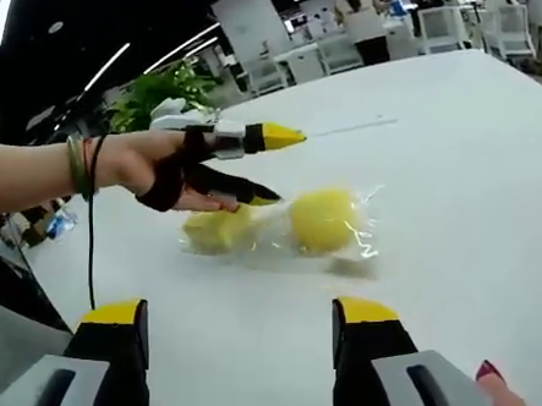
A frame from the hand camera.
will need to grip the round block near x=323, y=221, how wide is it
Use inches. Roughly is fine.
I'd say 3 in.
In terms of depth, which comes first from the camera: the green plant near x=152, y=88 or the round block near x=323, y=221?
Closer: the round block
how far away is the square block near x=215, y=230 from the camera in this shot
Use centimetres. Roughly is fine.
About 34 cm.
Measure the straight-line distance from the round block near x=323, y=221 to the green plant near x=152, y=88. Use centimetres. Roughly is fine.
Just about 71 cm.
